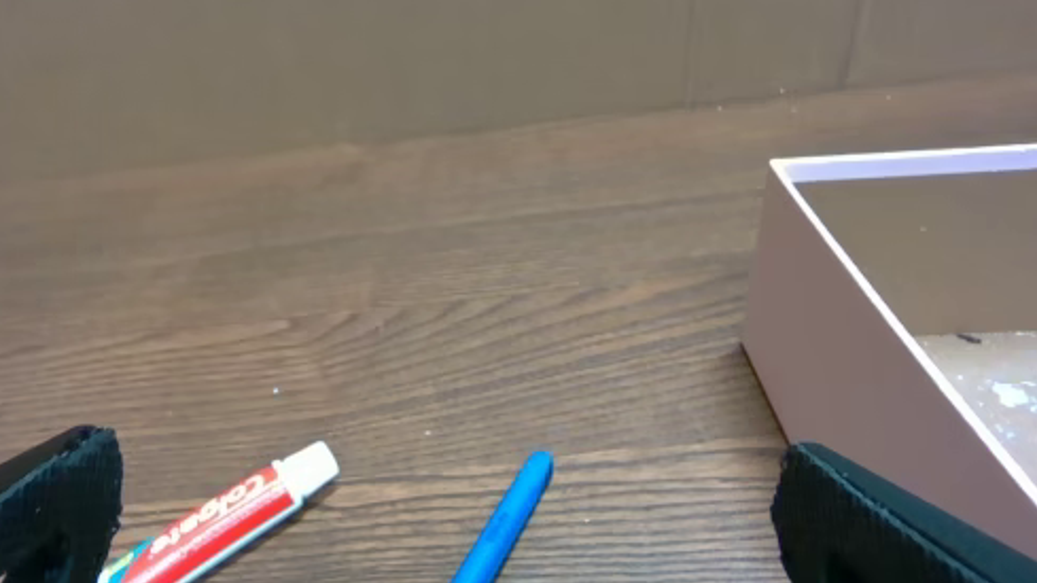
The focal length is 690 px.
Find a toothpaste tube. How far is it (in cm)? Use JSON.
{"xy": [168, 562], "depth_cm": 25.8}
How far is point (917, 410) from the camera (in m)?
0.195
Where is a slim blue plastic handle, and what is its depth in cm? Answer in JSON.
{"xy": [482, 562], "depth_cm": 24.6}
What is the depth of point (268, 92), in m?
0.591
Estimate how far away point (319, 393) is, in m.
0.351
